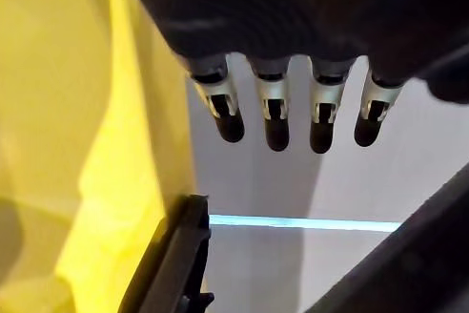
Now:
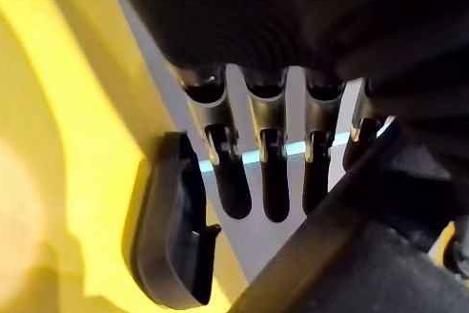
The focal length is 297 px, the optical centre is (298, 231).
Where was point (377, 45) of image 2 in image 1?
on the gripper
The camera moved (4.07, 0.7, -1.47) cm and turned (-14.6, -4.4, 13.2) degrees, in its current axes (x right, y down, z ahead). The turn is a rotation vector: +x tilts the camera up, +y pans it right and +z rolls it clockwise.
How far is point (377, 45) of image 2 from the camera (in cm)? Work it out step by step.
Same point in image 1: it moves with the camera, so can't triangulate
Estimated depth ≈ 4.9 cm
